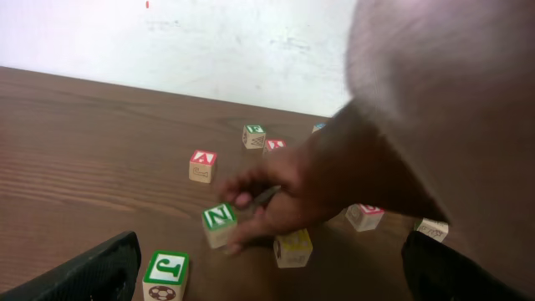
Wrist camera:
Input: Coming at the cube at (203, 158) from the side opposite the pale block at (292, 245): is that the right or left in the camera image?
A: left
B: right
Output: A
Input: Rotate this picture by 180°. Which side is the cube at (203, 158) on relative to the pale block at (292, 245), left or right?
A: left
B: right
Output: B
